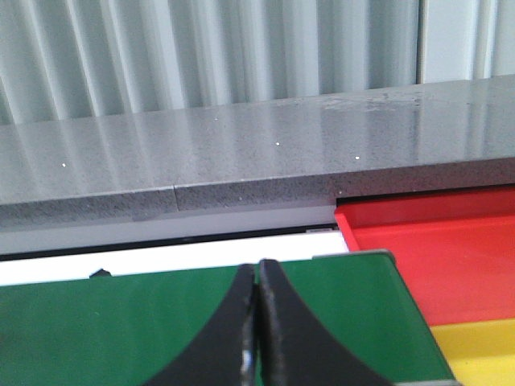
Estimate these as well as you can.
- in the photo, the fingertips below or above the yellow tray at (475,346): above
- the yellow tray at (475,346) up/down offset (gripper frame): down by 18 cm
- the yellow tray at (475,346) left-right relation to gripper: right
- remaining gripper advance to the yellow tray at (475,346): 17 cm
